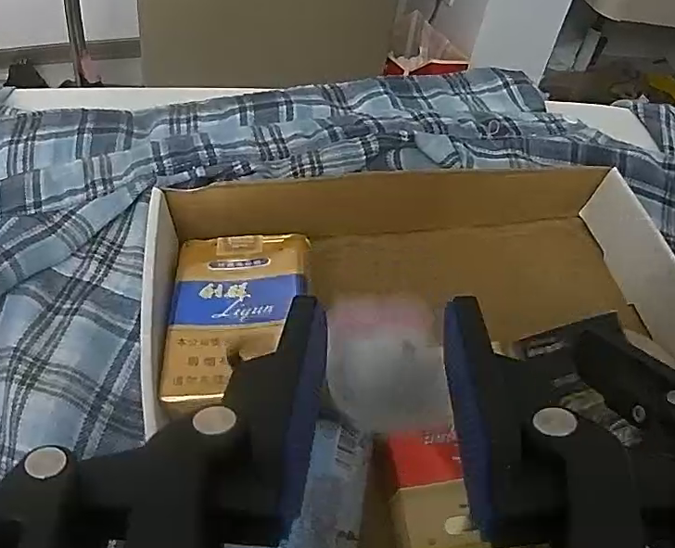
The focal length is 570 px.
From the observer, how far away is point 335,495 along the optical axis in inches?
7.33

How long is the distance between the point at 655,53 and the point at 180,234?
2.292m

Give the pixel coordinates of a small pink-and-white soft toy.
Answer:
(388, 362)

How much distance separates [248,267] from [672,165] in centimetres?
26.1

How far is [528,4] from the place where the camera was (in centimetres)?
118.9

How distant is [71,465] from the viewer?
0.072 m

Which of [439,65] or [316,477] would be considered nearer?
[316,477]

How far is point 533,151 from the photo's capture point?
0.332m

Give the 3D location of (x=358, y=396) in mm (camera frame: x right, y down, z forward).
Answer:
(5, 31, 141)

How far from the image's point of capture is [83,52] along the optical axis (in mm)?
1170

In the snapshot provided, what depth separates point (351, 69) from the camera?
3.788 ft

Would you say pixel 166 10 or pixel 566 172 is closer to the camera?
pixel 566 172

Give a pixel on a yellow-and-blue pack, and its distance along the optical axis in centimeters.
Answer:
(235,311), 21.6 centimeters

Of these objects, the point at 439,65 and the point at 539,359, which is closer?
the point at 539,359

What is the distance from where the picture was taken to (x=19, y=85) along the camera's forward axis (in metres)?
1.372

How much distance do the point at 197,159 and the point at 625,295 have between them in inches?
9.49

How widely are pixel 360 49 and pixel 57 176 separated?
3.145 ft

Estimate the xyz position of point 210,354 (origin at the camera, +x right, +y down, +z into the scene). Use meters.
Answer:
(-0.045, 0.030, 0.200)

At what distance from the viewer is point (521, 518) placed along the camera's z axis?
0.069 metres
